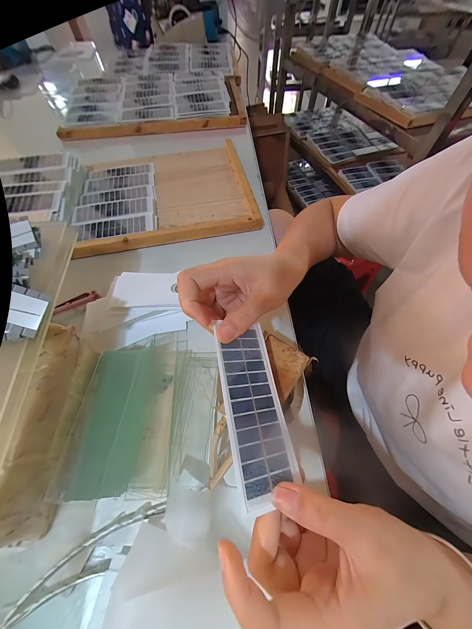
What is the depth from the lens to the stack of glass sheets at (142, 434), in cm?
24.5
